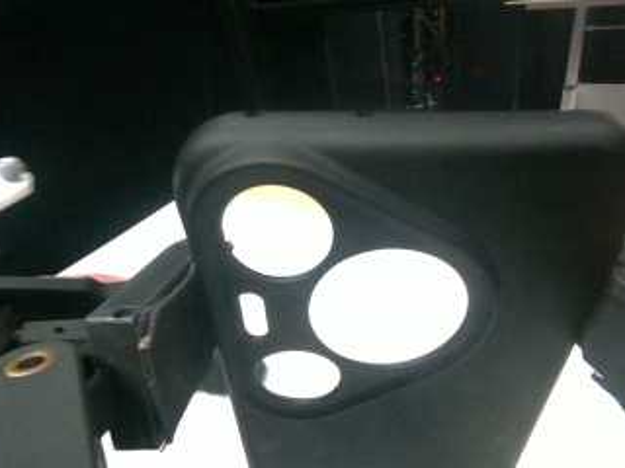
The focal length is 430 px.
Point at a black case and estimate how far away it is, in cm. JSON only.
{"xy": [508, 192], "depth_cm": 6.8}
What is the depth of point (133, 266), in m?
0.513
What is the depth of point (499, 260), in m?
0.073
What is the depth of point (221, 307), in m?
0.081
